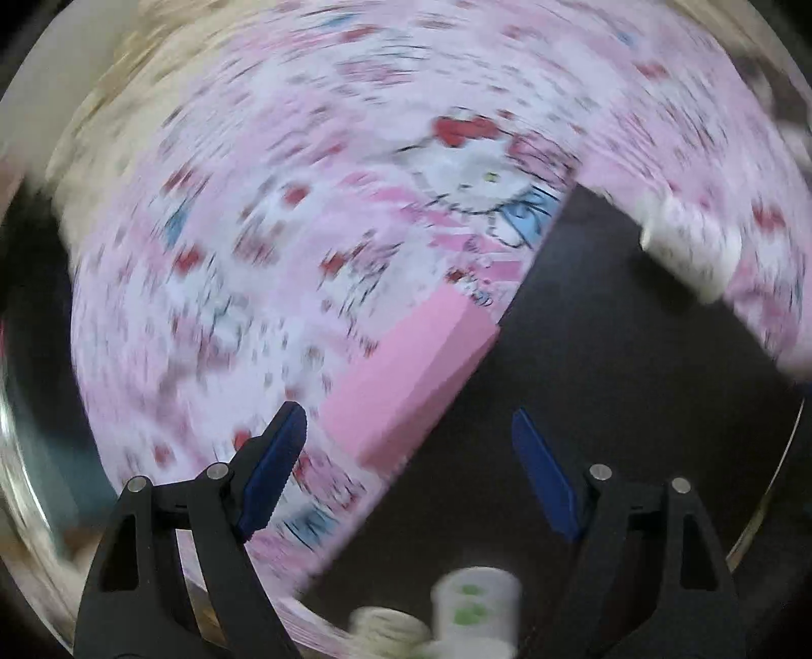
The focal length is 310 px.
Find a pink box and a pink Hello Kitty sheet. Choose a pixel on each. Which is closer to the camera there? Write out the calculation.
Pink box: at (381, 410), depth ≈ 17.7 cm
Pink Hello Kitty sheet: at (359, 156), depth ≈ 24.5 cm
Depths: 17.7 < 24.5
Answer: pink box
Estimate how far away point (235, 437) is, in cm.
24.1
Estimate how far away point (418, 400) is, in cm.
17.7
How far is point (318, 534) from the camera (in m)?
0.229
